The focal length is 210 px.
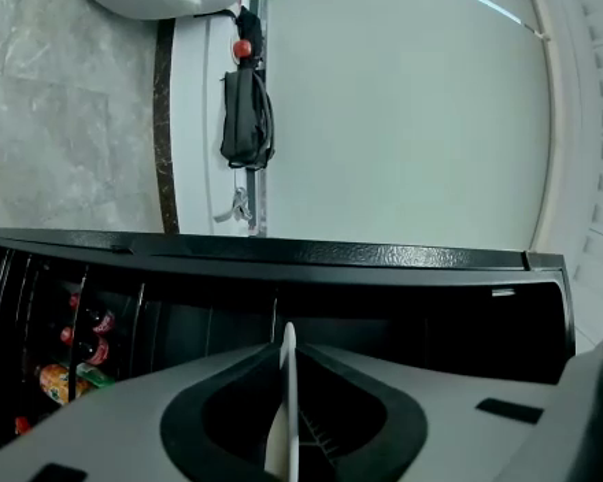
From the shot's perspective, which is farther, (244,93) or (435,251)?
(244,93)

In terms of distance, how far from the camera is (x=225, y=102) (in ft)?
2.25

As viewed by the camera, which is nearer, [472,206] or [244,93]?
[244,93]

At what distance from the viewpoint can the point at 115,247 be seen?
144 millimetres

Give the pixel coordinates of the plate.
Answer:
(288, 419)

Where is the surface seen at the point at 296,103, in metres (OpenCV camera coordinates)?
(-0.016, -0.654, 0.883)

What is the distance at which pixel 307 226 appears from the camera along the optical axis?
43.00 inches

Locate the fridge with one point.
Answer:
[400,308]

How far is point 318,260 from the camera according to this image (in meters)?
0.15

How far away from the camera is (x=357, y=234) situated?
43.35 inches

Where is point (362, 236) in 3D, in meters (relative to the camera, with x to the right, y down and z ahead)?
(0.329, -0.026, 1.102)

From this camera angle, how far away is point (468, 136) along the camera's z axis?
894mm

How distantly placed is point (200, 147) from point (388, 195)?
0.91m

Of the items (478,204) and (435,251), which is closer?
(435,251)

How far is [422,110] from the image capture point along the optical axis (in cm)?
86.8

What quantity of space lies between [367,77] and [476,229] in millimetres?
1053

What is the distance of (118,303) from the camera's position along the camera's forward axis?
34.8 cm

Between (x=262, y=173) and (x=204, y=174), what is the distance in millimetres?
301

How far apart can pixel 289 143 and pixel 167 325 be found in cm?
89.9
